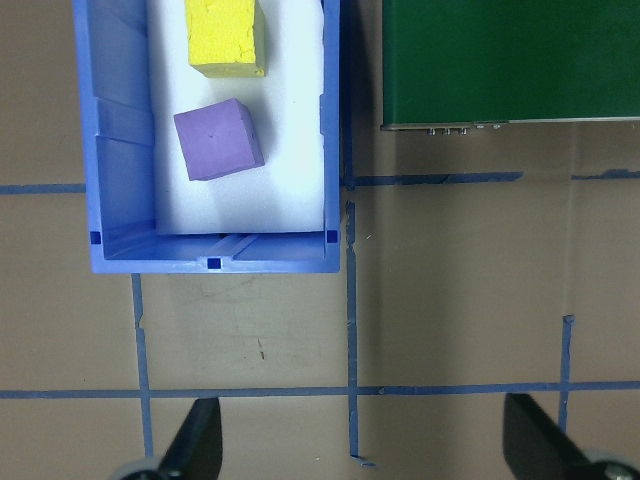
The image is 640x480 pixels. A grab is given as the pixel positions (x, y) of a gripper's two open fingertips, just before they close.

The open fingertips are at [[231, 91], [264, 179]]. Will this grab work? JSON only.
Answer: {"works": true}

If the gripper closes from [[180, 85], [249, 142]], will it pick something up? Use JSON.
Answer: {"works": false, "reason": "finger_hits_object"}

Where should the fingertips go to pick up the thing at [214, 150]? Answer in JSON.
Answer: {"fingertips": [[180, 155], [264, 132]]}

